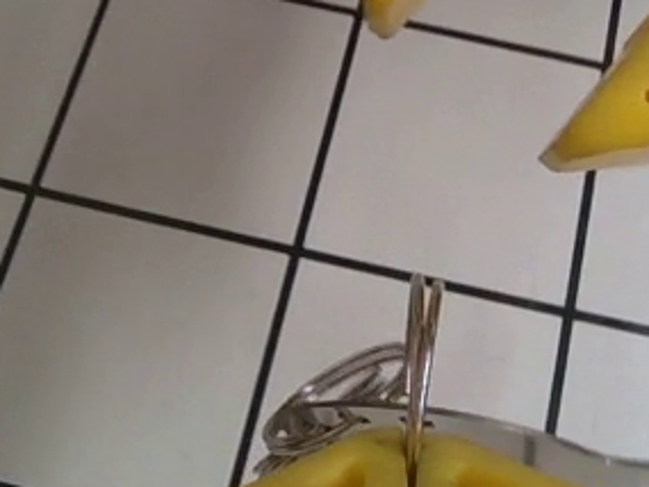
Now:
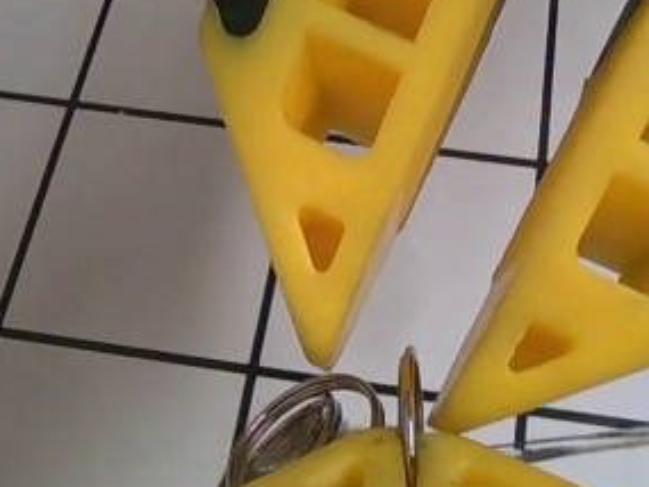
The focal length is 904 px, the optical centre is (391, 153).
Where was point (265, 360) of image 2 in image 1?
[310, 241]
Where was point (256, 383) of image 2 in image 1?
[298, 266]
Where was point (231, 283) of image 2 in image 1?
[278, 161]
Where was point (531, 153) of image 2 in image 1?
[596, 51]
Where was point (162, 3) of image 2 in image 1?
out of view
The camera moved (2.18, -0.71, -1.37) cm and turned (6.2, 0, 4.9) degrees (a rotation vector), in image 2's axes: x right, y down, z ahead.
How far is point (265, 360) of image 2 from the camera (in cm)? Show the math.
In image 1: (310, 241)
Lens distortion: small
Corrected for the turn = (310, 241) rotated by (-6.2, 0, -4.9) degrees = (321, 348)
Parallax in x = 321 − 265 = 56 px
Pixels from centre = 321 − 391 = -70 px
Depth = (focal length × move right − pixels from centre × move ahead) / parallax = (904 × 2.18 − (-70) × (-1.37)) / 56 = (1970.72 − 95.9) / 56 = 1874.82 / 56 = 33.5 cm
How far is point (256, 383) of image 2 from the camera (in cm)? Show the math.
In image 1: (298, 266)
Lens distortion: small
Corrected for the turn = (298, 266) rotated by (-6.2, 0, -4.9) degrees = (311, 375)
Parallax in x = 311 − 256 = 55 px
Pixels from centre = 311 − 391 = -80 px
Depth = (focal length × move right − pixels from centre × move ahead) / parallax = (904 × 2.18 − (-80) × (-1.37)) / 55 = (1970.72 − 109.6) / 55 = 1861.12 / 55 = 33.8 cm
